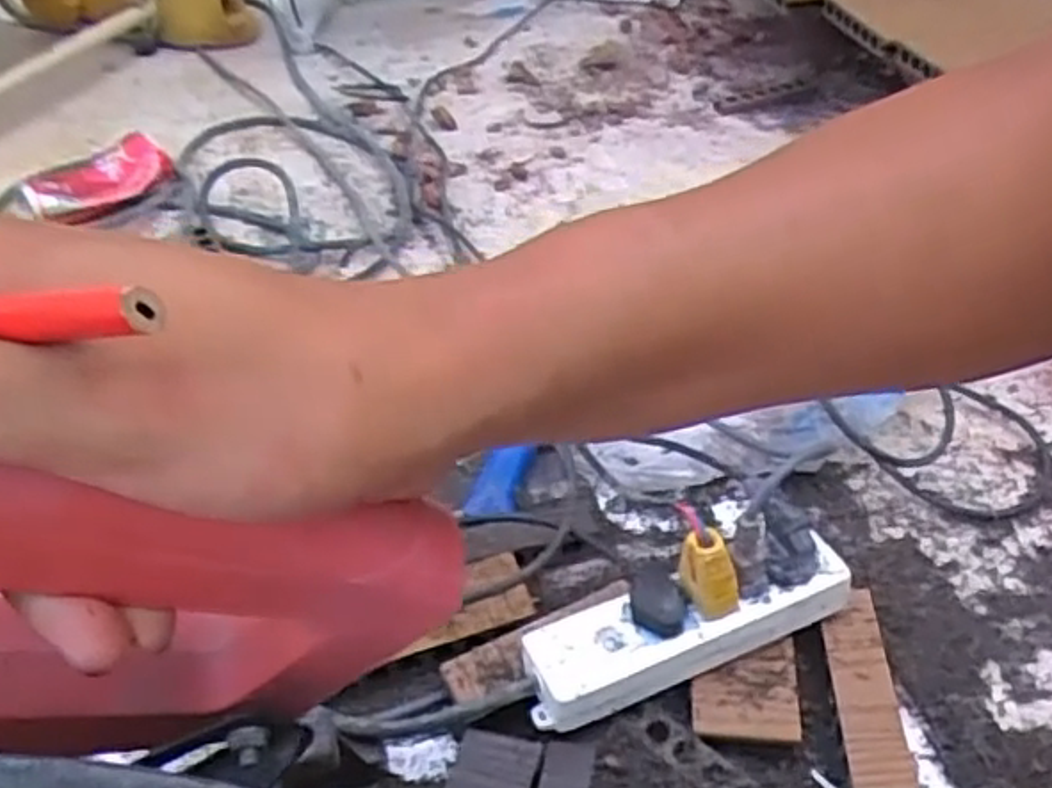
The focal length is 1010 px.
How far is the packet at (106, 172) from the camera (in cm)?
98.6
